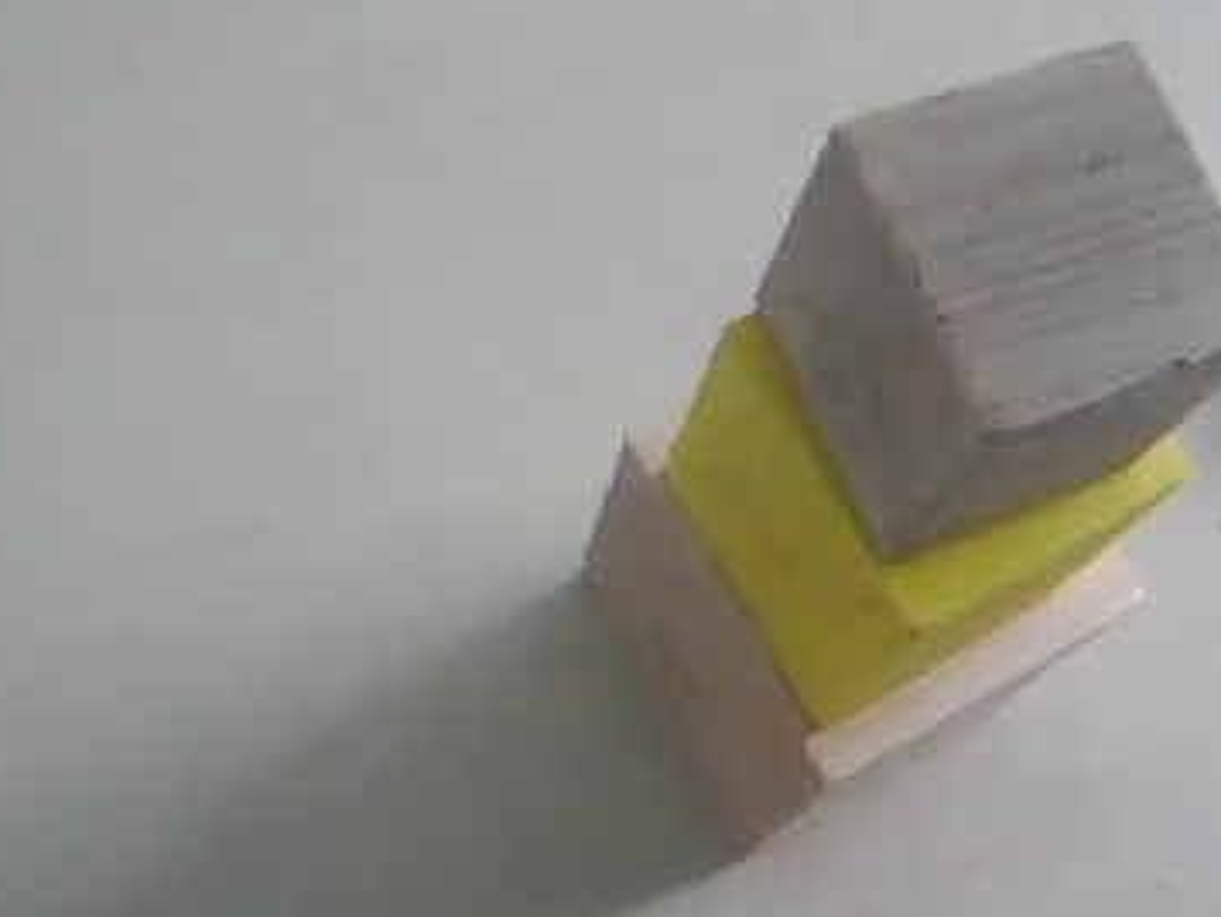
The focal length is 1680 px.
Q: What gripper opening do I need for the top cube at [1007, 292] (centimetres)? No need to be exact. Answer in JSON.
A: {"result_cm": 7}
Q: The yellow cube at [853, 624] — depth (centimetres)? No need to be exact. Answer in JSON.
A: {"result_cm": 28}
Q: How far is the top cube at [1007, 292] from me, looking through this camera (centimetres)? No need to be exact. Answer in JSON.
A: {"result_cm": 23}
